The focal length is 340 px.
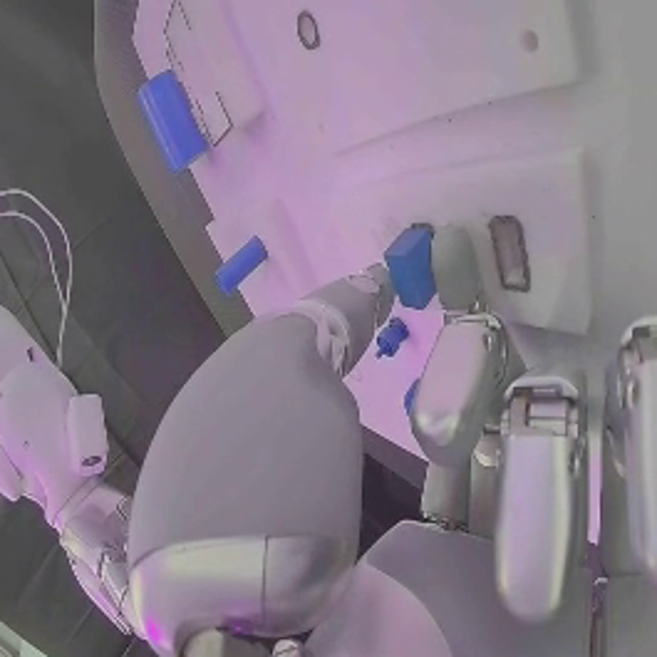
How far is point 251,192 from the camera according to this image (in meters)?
0.235

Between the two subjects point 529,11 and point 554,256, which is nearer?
point 529,11

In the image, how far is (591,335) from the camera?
0.094 meters

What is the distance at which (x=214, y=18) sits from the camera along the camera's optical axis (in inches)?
5.73

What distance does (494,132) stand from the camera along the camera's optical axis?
0.284ft

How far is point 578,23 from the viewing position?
0.051m

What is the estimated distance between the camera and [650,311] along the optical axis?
7.1 centimetres

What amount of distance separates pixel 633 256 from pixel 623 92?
0.039 meters

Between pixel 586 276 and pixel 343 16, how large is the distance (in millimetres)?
104

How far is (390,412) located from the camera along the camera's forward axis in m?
0.282

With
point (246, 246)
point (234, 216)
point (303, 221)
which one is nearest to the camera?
point (303, 221)

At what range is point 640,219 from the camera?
0.205ft

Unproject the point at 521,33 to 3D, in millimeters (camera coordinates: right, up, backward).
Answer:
(42, 57, -60)

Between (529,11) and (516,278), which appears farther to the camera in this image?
(516,278)

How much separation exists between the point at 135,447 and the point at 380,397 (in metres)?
1.016

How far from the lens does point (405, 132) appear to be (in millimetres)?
113

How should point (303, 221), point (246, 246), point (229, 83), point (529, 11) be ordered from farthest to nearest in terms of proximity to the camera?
point (246, 246) → point (303, 221) → point (229, 83) → point (529, 11)

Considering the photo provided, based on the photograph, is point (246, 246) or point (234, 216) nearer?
point (246, 246)

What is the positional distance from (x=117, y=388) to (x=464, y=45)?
1.150 m

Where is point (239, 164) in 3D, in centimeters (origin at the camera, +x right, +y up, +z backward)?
(-6.5, 9.0, -22.7)

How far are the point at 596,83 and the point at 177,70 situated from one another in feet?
0.778

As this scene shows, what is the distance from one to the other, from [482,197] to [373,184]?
0.169 ft

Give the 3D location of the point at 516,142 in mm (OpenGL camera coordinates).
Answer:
(53, 45, -82)
